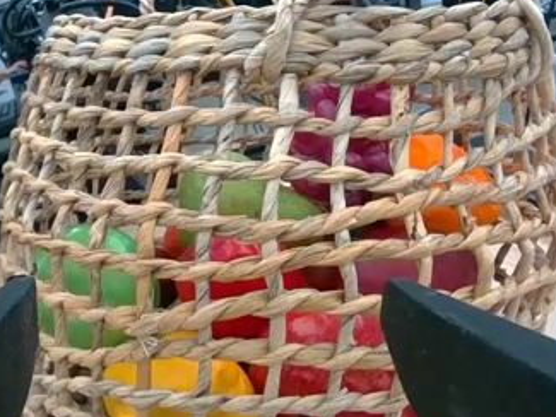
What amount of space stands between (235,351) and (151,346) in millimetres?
31

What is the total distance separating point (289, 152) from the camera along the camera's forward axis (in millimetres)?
201

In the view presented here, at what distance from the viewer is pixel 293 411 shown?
0.20 meters

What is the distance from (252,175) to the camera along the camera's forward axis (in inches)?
7.58

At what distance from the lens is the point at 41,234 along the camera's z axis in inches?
8.44

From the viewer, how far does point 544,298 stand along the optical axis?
248mm

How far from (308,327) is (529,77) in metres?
0.14

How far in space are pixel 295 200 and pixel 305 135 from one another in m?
0.02

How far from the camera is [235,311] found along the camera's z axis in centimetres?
19.1

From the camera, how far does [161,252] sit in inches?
7.88

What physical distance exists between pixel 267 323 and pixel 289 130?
69 mm

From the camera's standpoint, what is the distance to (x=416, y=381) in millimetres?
102

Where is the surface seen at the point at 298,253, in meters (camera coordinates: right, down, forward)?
(0.006, 0.015, 0.191)

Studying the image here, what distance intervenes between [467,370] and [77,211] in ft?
0.55

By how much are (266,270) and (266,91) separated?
6.7 cm

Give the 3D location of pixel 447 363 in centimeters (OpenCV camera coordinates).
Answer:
(2.6, 2.4, 9.4)

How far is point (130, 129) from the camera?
211 millimetres

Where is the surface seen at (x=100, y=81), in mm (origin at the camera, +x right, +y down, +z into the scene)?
(-75, -54, 225)
